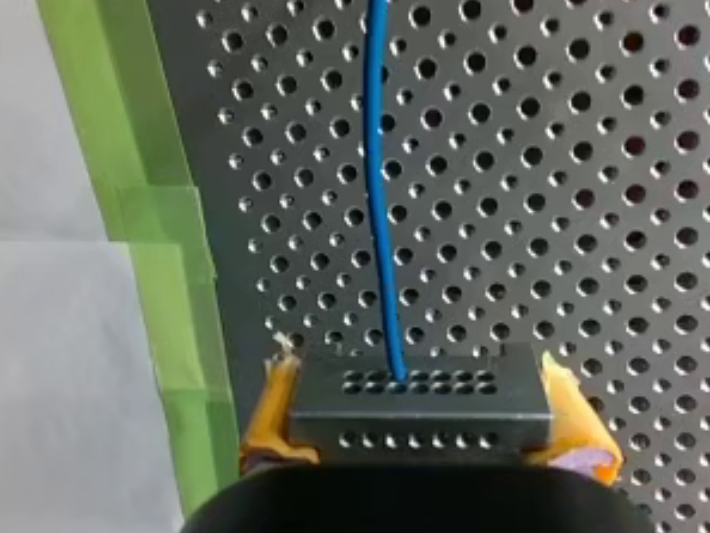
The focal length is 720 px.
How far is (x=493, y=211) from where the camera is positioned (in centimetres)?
31.0

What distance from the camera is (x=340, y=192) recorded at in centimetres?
32.1

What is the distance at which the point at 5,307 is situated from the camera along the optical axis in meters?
0.39

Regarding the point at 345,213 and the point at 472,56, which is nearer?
the point at 472,56

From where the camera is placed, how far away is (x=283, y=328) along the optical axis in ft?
1.16

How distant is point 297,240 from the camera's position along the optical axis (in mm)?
338

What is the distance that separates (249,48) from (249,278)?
10.5 cm

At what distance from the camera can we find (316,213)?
33.3cm

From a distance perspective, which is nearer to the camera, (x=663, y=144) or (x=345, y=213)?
(x=663, y=144)

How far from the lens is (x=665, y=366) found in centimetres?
31.3

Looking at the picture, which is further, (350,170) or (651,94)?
(350,170)

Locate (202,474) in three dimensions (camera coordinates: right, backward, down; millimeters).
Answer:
(-83, -399, 114)

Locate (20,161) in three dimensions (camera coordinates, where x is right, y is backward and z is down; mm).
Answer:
(-157, -355, -49)

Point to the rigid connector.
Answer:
(419,397)

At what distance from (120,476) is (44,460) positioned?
51 millimetres

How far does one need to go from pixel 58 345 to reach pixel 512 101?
267 millimetres

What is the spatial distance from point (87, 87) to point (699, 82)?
258 millimetres

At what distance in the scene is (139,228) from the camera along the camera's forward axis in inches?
13.87
